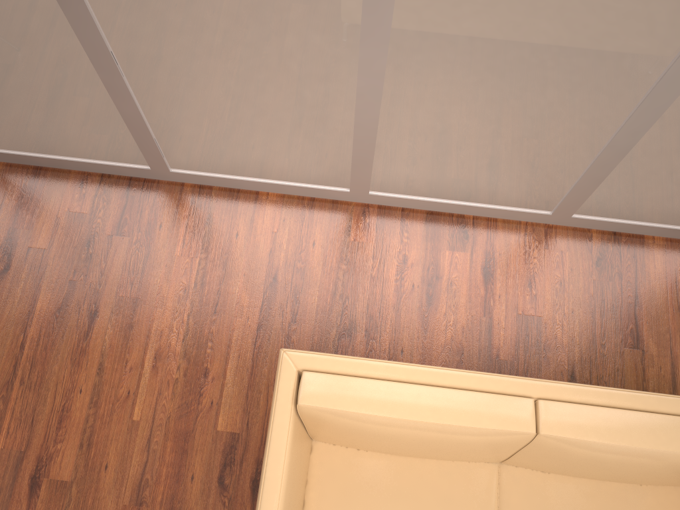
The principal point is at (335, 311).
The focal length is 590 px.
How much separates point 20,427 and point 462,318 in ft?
7.10

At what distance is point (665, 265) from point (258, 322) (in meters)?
2.09

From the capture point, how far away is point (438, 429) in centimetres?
195

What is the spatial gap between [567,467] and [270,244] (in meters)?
1.73

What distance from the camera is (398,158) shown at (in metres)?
2.63

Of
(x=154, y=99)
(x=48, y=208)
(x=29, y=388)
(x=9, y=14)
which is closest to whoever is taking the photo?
(x=9, y=14)

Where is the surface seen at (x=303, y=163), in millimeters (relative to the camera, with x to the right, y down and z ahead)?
(-154, -701, 2772)

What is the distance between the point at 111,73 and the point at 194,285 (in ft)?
3.43

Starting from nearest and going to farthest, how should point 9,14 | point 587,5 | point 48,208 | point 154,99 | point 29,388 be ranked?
point 587,5 → point 9,14 → point 154,99 → point 29,388 → point 48,208

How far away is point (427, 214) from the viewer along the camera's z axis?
307 cm

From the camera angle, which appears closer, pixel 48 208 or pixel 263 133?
pixel 263 133

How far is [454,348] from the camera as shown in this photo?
286 centimetres

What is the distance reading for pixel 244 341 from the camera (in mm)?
2862

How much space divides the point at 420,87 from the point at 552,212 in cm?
113

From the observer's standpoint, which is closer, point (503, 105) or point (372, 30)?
point (372, 30)

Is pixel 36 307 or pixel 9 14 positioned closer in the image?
pixel 9 14

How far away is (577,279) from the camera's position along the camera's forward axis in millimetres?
2974

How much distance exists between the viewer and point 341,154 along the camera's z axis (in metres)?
2.65

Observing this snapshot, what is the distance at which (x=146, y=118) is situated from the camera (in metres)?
2.57

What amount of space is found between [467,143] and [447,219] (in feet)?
2.12

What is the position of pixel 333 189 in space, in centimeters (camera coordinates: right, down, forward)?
(-1, -62, 297)

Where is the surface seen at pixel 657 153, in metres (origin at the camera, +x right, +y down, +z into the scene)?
(1.30, -0.64, 2.36)

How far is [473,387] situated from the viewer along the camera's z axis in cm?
200
